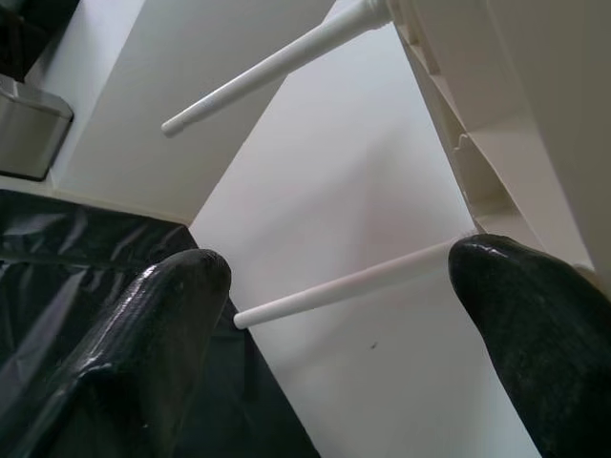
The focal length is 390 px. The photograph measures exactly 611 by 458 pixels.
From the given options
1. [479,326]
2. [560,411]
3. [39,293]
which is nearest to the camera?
[560,411]

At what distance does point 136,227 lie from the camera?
755mm

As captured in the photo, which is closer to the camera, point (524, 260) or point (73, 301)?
point (524, 260)

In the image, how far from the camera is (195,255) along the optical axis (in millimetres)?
88

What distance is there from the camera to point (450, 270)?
0.105 metres

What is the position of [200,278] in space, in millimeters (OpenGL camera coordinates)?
(-23, -12, -84)

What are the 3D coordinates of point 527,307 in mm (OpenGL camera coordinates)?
(41, -16, -70)

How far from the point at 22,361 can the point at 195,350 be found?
18.39 inches

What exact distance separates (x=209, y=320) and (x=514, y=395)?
0.217 feet

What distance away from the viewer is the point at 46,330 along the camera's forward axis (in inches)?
18.54

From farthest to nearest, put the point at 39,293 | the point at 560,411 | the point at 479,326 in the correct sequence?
the point at 39,293
the point at 479,326
the point at 560,411

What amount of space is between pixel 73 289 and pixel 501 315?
1.988 ft

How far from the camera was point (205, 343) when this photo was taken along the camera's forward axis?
0.283 ft

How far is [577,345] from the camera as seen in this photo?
6.0 centimetres

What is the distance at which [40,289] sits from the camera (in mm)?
514

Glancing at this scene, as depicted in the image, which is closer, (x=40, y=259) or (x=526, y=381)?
(x=526, y=381)

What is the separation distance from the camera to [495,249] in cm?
8.4

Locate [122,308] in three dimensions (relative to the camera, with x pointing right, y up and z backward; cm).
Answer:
(-3.1, -1.5, -6.7)

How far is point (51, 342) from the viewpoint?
1.517ft

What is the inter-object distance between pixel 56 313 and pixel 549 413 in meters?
0.571

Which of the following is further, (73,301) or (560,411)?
(73,301)
